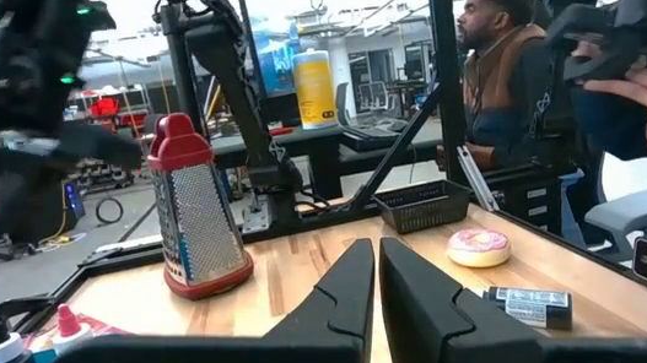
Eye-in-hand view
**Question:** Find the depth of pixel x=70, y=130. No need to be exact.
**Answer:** 12 inches.

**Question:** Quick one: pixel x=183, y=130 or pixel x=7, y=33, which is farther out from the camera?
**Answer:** Pixel x=183, y=130.

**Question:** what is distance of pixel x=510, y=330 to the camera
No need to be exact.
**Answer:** 2 inches.

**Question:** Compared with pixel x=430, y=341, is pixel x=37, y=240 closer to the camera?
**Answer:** No.

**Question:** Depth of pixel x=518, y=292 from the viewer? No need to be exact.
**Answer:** 15 inches.

